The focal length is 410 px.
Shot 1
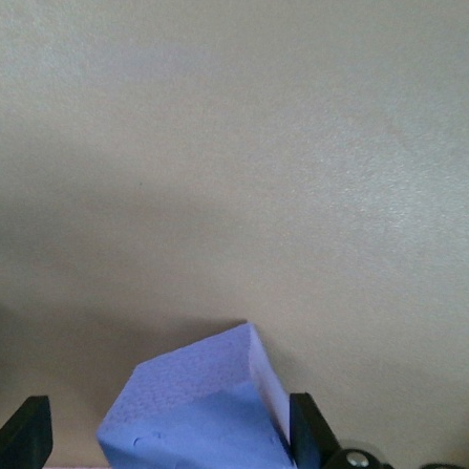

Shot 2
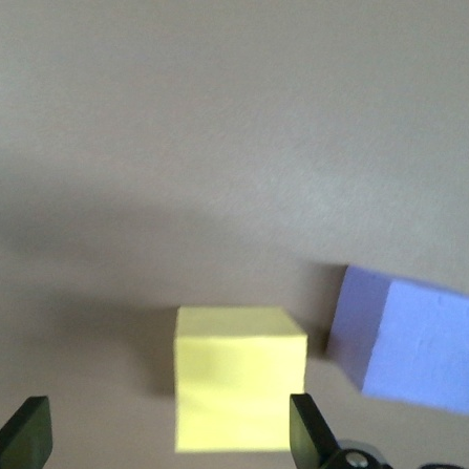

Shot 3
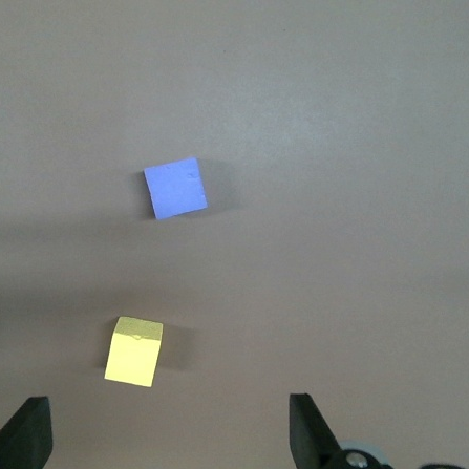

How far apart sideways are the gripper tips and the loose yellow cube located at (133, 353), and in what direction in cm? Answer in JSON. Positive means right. {"right_cm": -6.3}
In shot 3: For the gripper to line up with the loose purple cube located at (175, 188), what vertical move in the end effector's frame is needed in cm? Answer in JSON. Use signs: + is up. {"up_cm": 9.8}
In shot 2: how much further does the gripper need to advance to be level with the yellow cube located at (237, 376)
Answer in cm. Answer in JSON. {"estimate_cm": 3.4}
